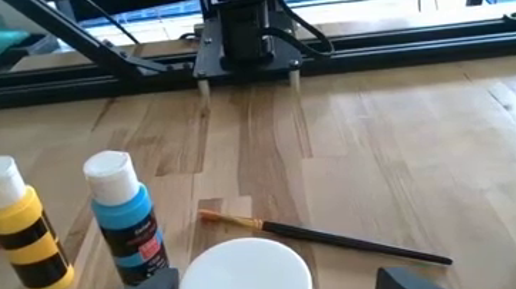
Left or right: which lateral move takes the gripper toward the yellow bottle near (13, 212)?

Left.

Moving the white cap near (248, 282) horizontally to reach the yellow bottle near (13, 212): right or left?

Left.

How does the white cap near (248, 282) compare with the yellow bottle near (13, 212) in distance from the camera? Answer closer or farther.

Closer.

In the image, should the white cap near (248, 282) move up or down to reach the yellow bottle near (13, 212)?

Up.

